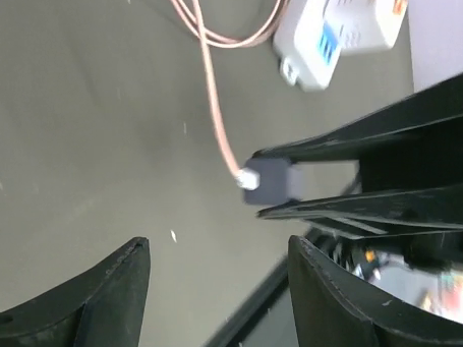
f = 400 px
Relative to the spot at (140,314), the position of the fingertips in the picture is higher.
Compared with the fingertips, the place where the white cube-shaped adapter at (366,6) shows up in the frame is higher.
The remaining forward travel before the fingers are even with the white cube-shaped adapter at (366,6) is 293 millimeters.
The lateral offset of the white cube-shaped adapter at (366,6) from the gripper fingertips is 139 millimeters right.
